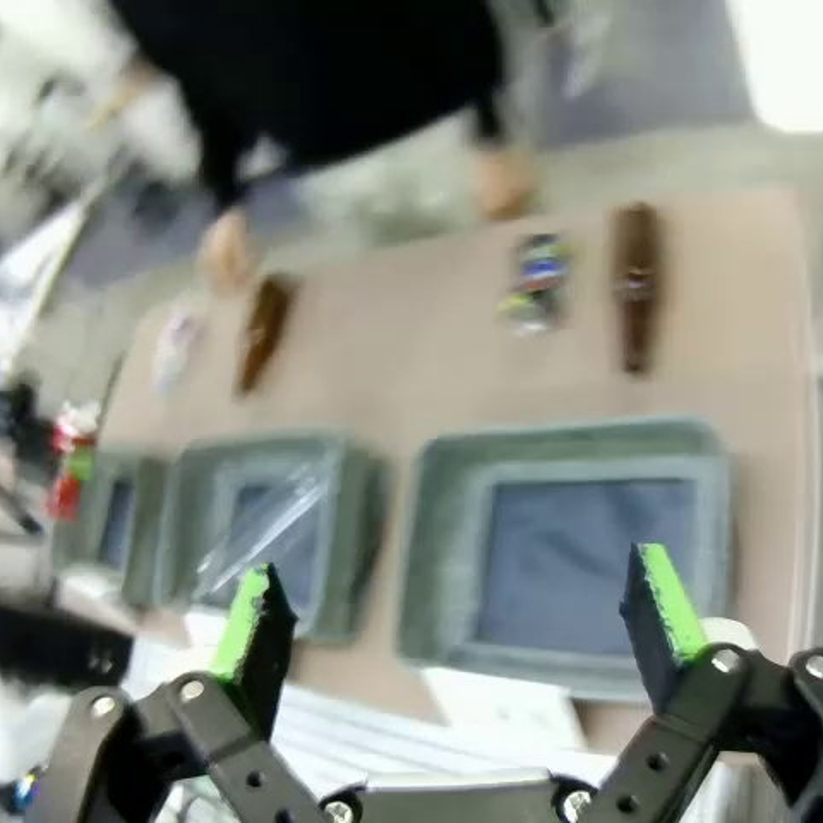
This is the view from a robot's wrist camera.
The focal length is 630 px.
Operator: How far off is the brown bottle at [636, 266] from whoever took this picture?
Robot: 59.9 cm
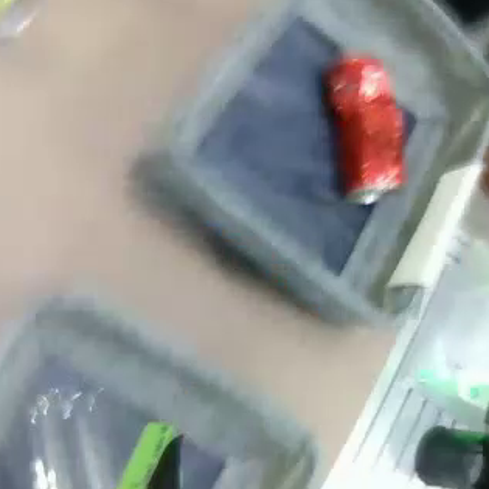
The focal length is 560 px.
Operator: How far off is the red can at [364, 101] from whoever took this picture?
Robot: 46.5 cm
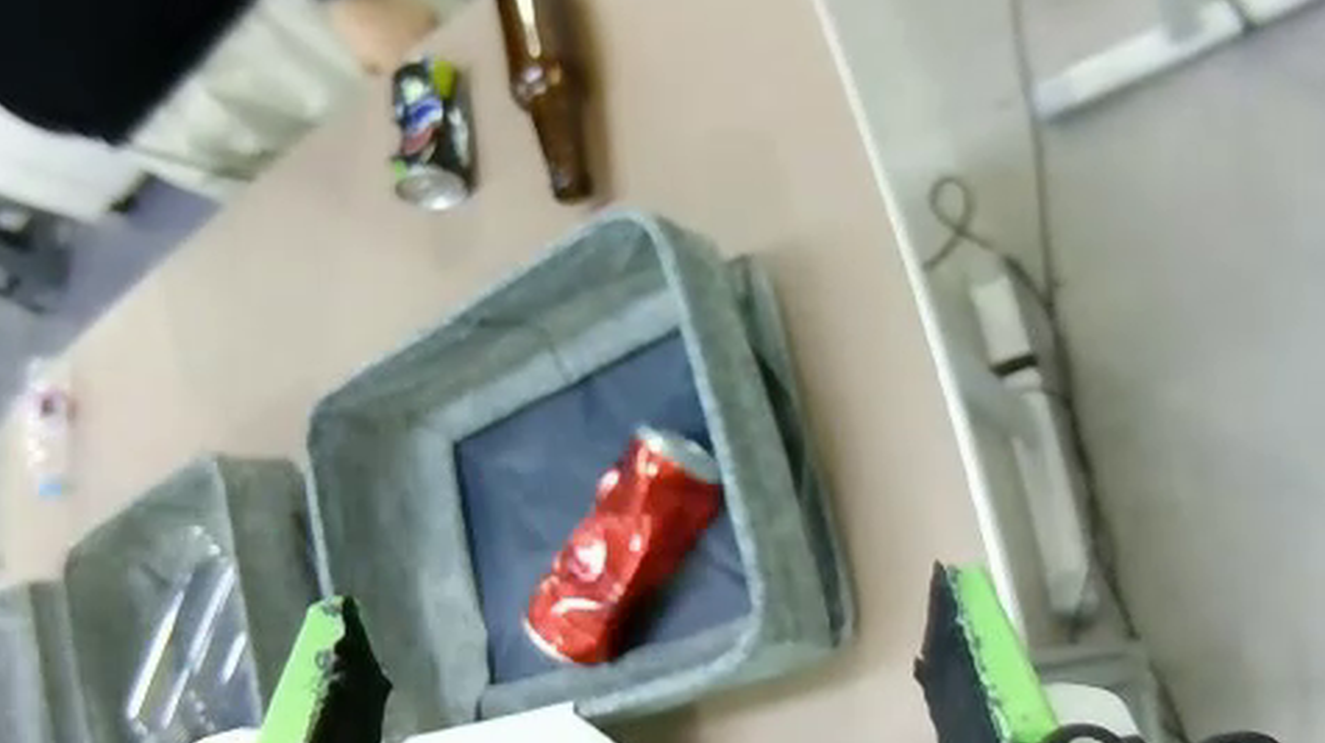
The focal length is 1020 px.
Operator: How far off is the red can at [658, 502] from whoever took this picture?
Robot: 49.3 cm
